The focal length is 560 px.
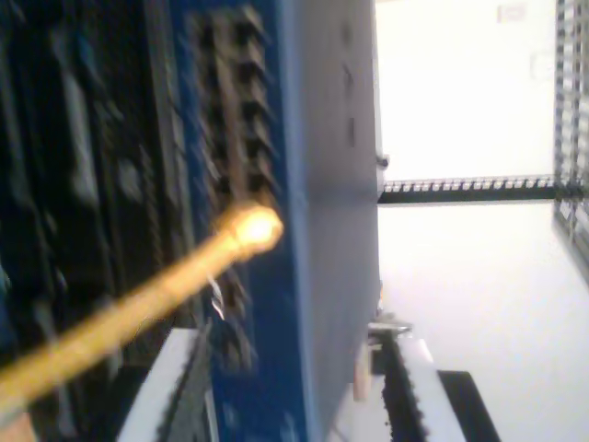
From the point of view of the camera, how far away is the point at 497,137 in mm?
1720

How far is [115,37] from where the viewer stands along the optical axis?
207 millimetres

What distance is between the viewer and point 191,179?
0.217 meters

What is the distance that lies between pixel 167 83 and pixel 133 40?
19mm

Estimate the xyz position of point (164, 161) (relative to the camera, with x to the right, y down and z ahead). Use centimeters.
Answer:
(-5.3, -2.2, 21.7)

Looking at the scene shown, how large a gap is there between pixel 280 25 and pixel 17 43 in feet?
0.328

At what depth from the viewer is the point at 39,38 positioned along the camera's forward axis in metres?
0.210

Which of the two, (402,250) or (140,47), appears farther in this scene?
(402,250)

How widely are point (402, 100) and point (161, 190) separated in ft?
5.432

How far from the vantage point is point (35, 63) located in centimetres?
21.2

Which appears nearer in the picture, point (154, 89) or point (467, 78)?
point (154, 89)

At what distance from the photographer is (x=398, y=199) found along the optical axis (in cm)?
103.6

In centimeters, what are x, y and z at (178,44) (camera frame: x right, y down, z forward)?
(-4.5, -6.4, 20.7)

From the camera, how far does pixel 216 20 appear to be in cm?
20.4

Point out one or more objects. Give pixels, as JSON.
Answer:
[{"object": "blue box", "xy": [322, 184]}, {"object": "cable", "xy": [121, 308]}]

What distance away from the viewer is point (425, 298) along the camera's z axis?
170.7cm

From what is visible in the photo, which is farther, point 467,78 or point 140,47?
point 467,78

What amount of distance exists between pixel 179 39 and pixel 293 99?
0.047 meters
